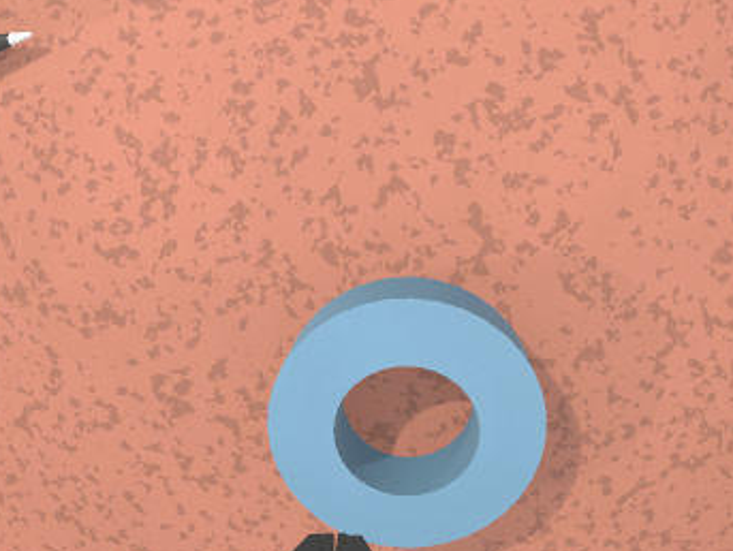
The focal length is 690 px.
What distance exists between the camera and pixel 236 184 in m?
0.157

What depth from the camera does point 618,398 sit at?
162mm

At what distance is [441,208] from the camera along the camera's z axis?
15.5 centimetres

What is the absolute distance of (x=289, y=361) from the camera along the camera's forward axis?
0.478 feet

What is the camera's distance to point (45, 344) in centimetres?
17.0

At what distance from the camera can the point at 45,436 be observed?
0.581 feet

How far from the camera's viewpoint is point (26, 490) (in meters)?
0.182

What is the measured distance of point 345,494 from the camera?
152mm

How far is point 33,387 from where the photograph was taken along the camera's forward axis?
17.4 centimetres
